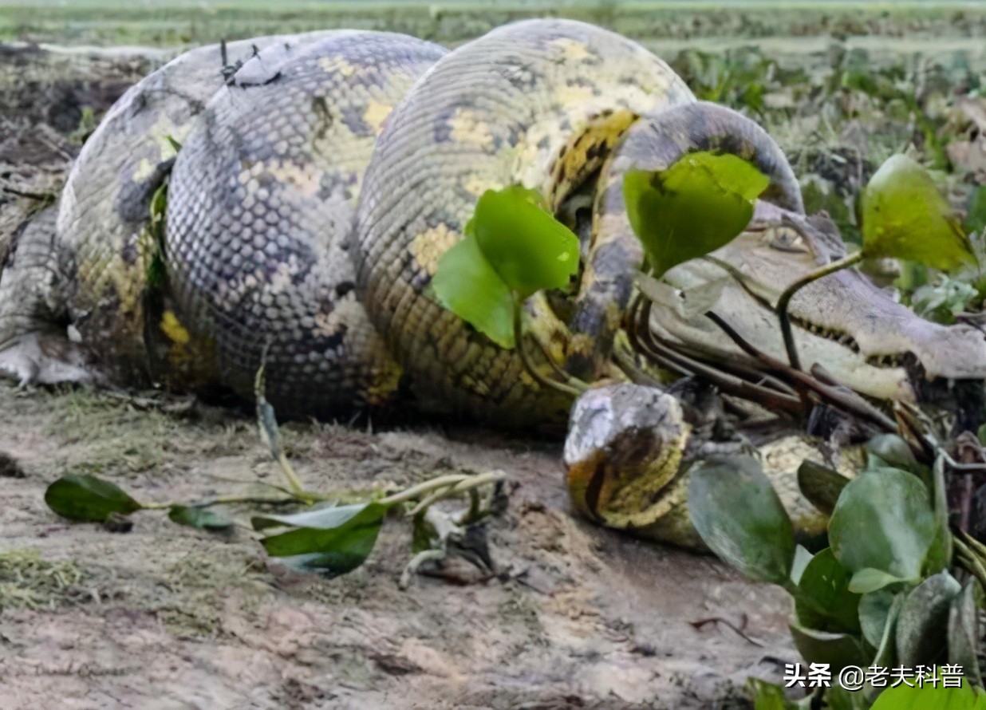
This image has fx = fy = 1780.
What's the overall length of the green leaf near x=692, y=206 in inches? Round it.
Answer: 4
